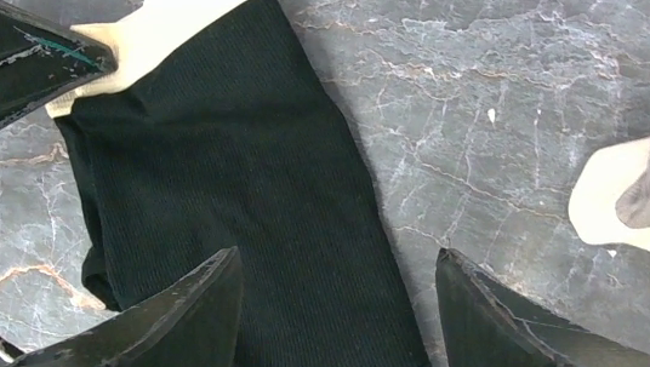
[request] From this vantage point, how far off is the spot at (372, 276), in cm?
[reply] 24 cm
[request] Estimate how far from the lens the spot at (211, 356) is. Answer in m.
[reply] 0.11 m
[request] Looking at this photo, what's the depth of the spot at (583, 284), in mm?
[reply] 224 mm
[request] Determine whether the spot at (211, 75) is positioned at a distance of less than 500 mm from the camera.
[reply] yes
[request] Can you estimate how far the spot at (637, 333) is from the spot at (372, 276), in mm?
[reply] 117 mm
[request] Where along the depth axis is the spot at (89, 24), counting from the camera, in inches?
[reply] 11 in
